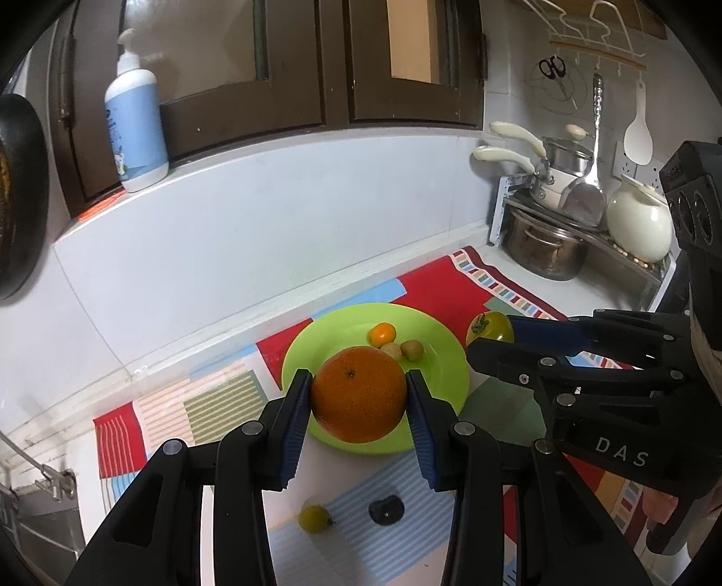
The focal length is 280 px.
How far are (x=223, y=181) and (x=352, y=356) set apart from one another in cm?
23.8

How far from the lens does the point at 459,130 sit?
17.43 inches

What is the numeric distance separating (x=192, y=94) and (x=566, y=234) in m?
0.612

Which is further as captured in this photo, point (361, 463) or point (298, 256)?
point (298, 256)

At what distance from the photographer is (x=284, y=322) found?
0.363 metres

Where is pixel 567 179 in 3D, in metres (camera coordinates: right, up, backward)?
(0.383, 0.231, -0.360)

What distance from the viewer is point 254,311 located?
34.3 cm

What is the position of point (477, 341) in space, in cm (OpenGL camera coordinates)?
(5.7, -1.7, -12.3)

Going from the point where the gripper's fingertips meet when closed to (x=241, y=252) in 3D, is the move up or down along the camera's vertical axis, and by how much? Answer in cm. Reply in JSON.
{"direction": "up", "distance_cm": 9.6}

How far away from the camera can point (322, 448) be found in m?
0.254

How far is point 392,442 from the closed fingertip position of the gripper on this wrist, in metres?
0.150

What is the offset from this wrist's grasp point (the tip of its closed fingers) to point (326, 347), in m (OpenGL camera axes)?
(-0.040, -0.019, -0.218)

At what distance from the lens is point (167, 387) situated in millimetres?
289

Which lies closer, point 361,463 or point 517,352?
point 517,352

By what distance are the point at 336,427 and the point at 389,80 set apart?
461 millimetres

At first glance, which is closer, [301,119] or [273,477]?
[273,477]

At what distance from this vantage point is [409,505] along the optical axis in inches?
7.98

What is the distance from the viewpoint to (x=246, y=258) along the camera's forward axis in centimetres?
30.3

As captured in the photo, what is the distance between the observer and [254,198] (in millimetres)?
269

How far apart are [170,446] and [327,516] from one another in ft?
0.615

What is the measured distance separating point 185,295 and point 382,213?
28.5 centimetres

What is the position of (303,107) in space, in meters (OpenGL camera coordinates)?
(-0.072, 0.262, -0.294)

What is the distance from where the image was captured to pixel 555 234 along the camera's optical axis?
39.9 cm

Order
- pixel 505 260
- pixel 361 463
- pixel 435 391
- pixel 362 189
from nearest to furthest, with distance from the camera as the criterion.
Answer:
pixel 361 463 < pixel 435 391 < pixel 362 189 < pixel 505 260

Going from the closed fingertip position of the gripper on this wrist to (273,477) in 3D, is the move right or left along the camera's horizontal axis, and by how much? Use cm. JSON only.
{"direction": "left", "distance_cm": 2.3}

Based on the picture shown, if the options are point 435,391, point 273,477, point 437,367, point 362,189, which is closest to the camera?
point 273,477
